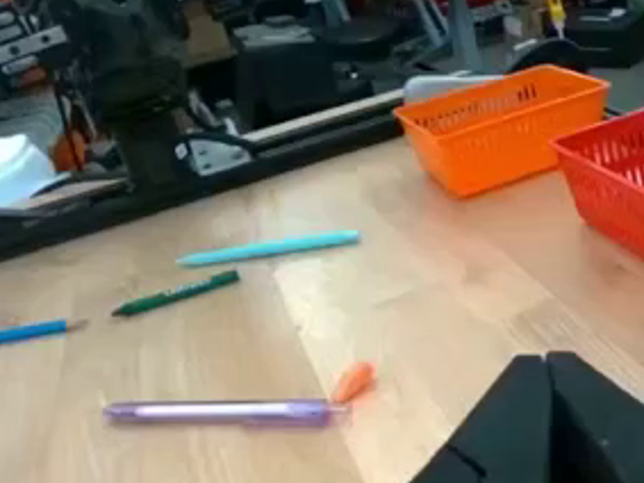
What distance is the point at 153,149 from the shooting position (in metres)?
0.713

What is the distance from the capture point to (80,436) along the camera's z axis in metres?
0.419

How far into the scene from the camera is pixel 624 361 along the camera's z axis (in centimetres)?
33.7

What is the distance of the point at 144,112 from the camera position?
0.702 metres

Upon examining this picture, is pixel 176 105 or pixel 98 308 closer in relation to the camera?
pixel 98 308

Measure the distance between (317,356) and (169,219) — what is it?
12.51 inches

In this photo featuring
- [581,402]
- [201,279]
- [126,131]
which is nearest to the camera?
[581,402]

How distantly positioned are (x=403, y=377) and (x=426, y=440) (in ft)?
0.174

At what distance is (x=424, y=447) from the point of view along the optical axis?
0.328 m

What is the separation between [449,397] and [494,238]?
16.8 cm

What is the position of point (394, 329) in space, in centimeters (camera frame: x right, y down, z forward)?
(4.3, 5.0, 42.4)

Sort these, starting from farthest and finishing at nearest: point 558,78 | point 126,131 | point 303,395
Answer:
1. point 126,131
2. point 558,78
3. point 303,395

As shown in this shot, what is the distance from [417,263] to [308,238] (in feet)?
0.354

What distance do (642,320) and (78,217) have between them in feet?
1.705

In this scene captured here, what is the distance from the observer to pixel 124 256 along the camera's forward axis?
645 mm

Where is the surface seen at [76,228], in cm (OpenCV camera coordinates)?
(-21.3, -1.0, 71.5)

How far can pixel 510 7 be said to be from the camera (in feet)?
12.124

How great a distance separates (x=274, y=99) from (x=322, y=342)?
2.416 meters

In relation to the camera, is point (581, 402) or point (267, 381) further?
point (267, 381)

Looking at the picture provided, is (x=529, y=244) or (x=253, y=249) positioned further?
(x=253, y=249)

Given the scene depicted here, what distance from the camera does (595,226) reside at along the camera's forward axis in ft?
1.500

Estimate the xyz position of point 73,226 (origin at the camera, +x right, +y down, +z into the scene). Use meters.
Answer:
(-0.215, -0.013, 0.714)

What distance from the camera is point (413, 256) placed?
50.1 cm
